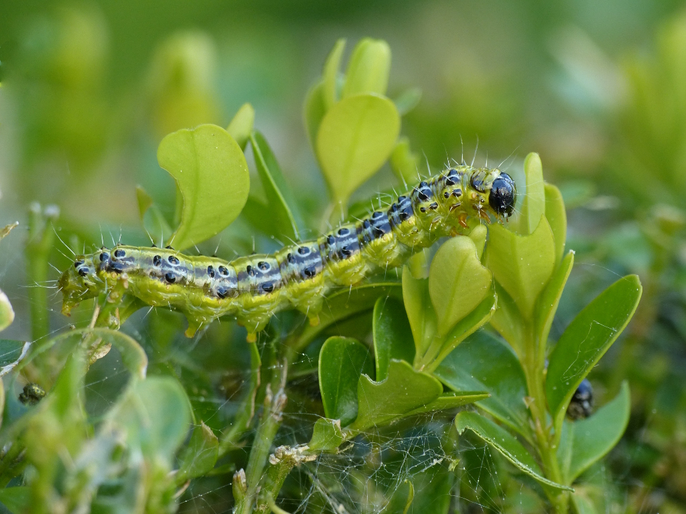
Operator: i need the depth for the spot at pixel <193, 181>
Give it in m. Just the number.
Robot: 0.067
Operator: i need the depth for the boxwood leaf at pixel <589, 342>
Give it in m. Just the number.
Robot: 0.066
Operator: i need the depth for the spot at pixel <191, 207>
Give it in m. Just the number.
Robot: 0.069
Operator: i need the depth for the spot at pixel <171, 258>
Give it in m. Just the number.
Robot: 0.075
Operator: i need the depth for the spot at pixel <155, 288>
Give it in m. Just the number.
Robot: 0.073
Operator: Work out how far the boxwood leaf at pixel <589, 342> is from the spot at pixel <155, 288>. Give it in m. Just the number.
Robot: 0.036
Operator: Judging from the image, how far is the spot at pixel <193, 181> from the spot at pixel <171, 258>? Give it in m. Just the number.
Robot: 0.010
